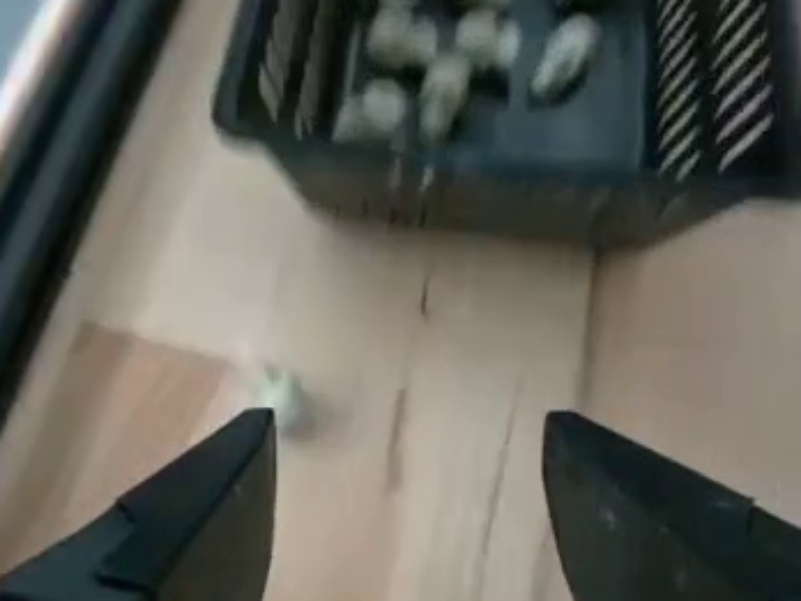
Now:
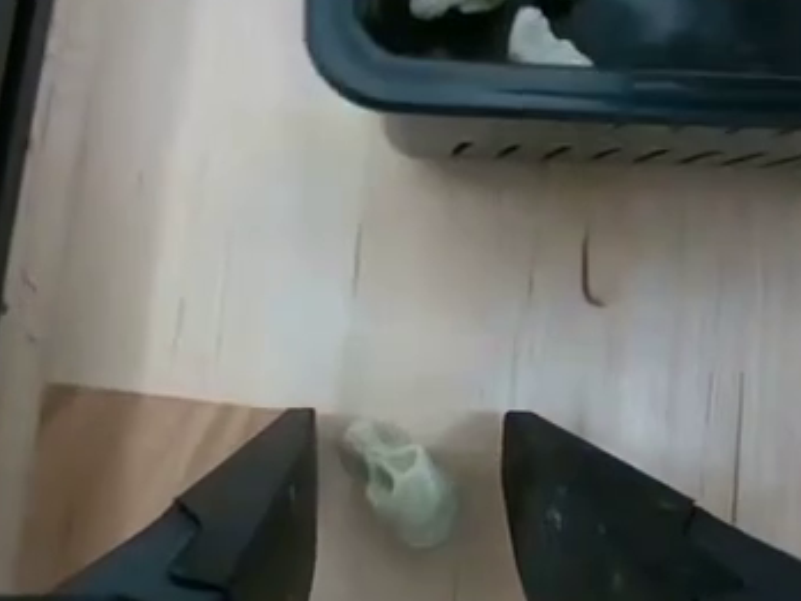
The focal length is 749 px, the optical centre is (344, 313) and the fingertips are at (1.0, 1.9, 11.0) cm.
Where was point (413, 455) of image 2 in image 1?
[290, 388]
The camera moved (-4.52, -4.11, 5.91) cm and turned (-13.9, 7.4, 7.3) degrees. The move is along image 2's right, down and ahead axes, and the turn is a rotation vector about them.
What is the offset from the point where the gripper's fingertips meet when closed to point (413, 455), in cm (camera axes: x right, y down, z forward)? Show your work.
In image 1: (290, 388)
Lens distortion: small
With the camera's turn undone = (290, 388) rotated by (13.9, -7.4, -7.3) degrees = (189, 218)
Parallax in y = 218 - 455 = -237 px
Pixels from centre = 218 - 313 = -95 px
Depth = (focal length * move down - pixels from centre * move ahead) / parallax = (749 * (-4.11) - (-95) * 5.91) / (-237) = (-3078.39 - (-561.45)) / (-237) = -2516.94 / (-237) = 10.6 cm
Right of the camera = (x - centre x) * depth / focal length = (413 - 344) * 10.6 / 749 = 1.0 cm
Down from the camera = (y - centre y) * depth / focal length = (455 - 313) * 10.6 / 749 = 2.0 cm
From the fingertips = (right, down, depth) - fingertips = (1.0, 2.0, 10.6) - (1.0, 1.9, 11.0) = (0.0, 0.1, -0.4) cm
If I closed now, would that point be between the fingertips? yes
